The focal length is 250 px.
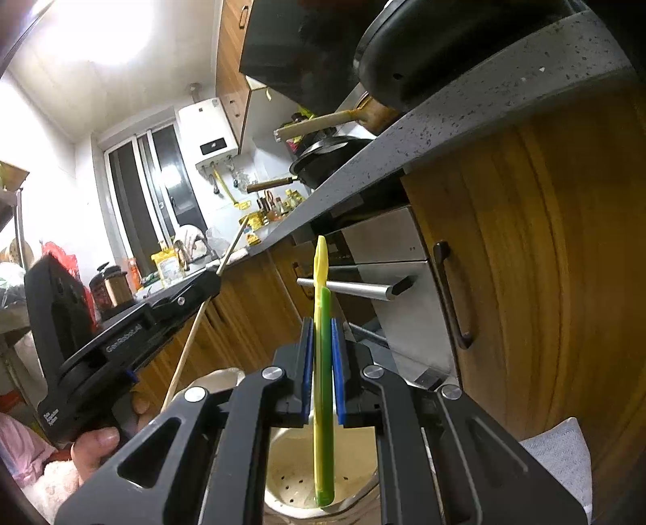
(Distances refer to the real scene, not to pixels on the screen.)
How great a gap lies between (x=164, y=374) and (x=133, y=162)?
1.73 meters

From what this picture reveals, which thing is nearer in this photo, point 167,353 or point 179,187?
point 167,353

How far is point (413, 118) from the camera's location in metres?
0.19

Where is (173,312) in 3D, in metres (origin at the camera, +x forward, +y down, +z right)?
(0.145, 0.032, -0.099)

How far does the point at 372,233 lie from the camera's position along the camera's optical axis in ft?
1.29

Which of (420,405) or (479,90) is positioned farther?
(479,90)

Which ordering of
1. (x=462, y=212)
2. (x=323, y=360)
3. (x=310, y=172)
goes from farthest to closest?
(x=310, y=172) → (x=462, y=212) → (x=323, y=360)

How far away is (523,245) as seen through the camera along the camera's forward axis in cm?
17.1

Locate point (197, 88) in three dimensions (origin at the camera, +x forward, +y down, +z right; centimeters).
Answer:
(152.8, -150.9, -104.5)

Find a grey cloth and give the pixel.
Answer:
(561, 464)

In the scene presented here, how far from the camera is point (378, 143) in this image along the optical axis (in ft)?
0.81

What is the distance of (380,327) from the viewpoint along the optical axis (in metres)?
0.52

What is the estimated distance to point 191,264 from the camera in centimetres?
148.6

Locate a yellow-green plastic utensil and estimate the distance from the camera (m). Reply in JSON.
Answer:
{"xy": [323, 387], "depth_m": 0.096}

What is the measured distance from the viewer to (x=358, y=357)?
91 mm

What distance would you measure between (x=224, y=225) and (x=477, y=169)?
5.643ft

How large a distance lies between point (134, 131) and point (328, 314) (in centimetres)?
248.0

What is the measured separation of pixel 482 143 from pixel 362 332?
0.55 meters

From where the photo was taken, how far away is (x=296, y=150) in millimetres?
1428
